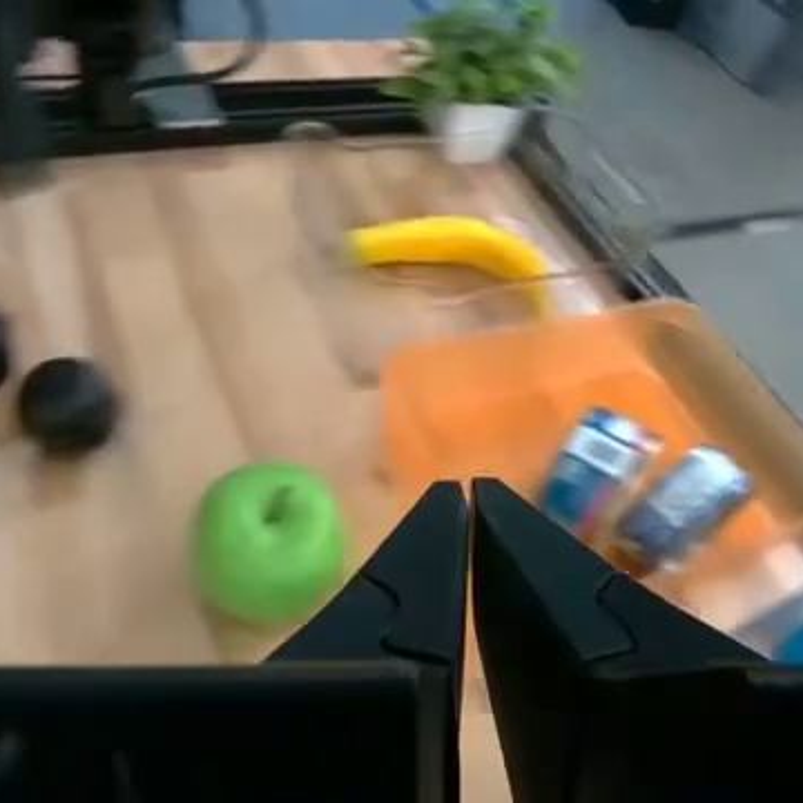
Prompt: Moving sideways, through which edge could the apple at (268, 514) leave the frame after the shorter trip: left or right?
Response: left

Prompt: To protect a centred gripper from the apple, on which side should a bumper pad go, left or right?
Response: left

